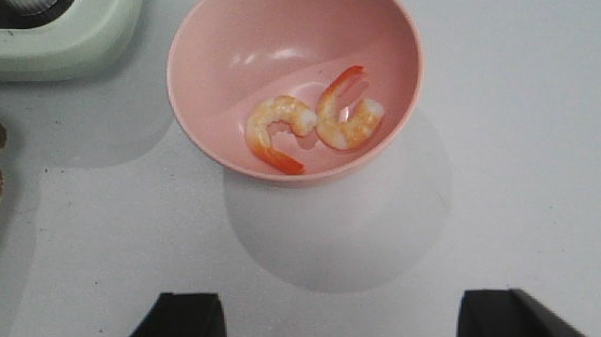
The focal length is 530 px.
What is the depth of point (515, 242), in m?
0.30
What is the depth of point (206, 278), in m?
0.30
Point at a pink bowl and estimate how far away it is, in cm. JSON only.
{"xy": [281, 27], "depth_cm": 32.6}
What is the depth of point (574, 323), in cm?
28.5
